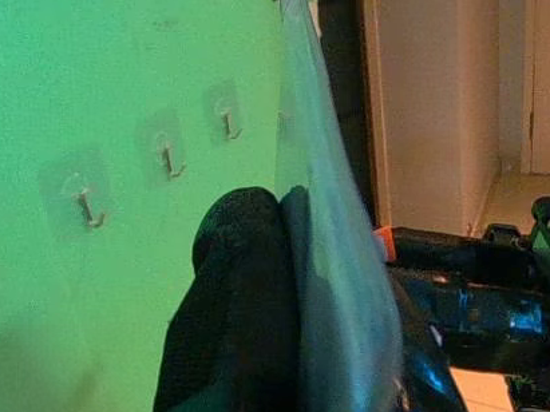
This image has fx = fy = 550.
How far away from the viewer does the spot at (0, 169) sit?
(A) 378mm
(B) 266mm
(B) 266mm
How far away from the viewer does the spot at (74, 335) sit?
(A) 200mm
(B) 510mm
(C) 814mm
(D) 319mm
(D) 319mm
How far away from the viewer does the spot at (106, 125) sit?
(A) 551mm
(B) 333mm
(B) 333mm
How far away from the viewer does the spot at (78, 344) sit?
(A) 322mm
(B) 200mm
(A) 322mm
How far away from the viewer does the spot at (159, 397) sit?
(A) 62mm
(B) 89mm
(A) 62mm
